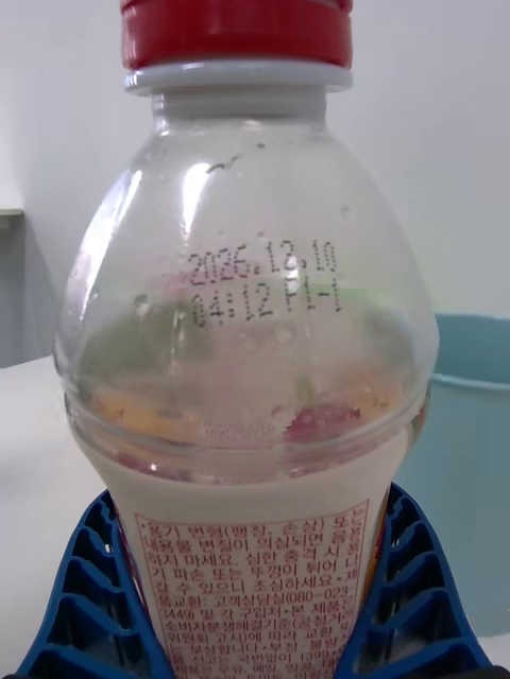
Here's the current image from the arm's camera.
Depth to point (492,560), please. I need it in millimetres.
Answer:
The camera is 296 millimetres from point (492,560).
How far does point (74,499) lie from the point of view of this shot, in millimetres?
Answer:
That's 488 millimetres.
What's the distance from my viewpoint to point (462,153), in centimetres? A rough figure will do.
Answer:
Estimated at 44 centimetres.
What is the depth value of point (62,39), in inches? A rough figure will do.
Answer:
It's 37 inches away.
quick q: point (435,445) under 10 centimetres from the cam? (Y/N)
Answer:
N
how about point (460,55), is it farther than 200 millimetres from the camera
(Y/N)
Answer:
Y
